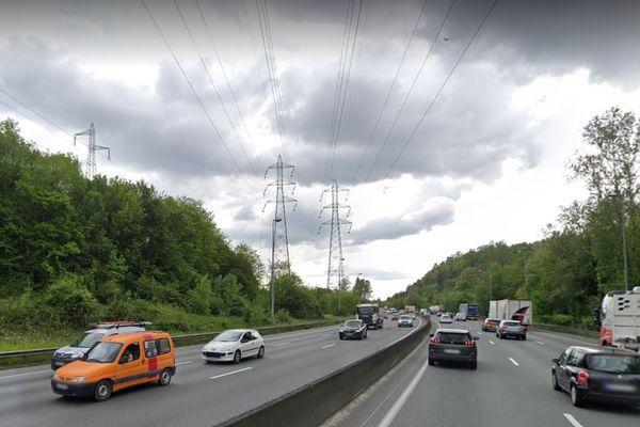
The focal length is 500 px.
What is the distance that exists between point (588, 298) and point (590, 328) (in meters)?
11.7

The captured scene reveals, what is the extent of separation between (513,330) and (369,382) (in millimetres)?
27267

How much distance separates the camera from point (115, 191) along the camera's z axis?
57500mm

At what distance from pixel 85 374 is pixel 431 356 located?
11981 millimetres

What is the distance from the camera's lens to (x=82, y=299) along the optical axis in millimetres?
33031

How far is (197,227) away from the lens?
251 feet

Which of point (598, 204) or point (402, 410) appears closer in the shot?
point (402, 410)

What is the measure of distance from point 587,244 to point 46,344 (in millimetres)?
53963

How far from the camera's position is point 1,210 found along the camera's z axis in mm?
40906

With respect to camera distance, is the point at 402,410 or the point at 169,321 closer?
the point at 402,410

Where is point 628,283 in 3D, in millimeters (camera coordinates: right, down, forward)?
(28134, 6365, 45906)

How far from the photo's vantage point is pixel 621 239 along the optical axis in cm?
4659

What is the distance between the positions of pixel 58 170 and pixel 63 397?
1541 inches

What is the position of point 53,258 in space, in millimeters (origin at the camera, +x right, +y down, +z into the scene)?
(-22580, 3846, 42750)

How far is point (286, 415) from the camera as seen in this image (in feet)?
23.5

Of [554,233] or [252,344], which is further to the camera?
[554,233]

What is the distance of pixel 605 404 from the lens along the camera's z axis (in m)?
11.8

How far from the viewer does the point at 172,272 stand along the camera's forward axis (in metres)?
61.0

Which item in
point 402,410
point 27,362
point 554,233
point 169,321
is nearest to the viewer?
point 402,410

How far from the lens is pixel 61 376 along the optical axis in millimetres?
12242

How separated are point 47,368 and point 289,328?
1414 inches

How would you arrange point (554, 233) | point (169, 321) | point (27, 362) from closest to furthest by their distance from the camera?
1. point (27, 362)
2. point (169, 321)
3. point (554, 233)

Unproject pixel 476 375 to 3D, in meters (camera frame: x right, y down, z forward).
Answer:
(5.20, 5.38, 16.77)
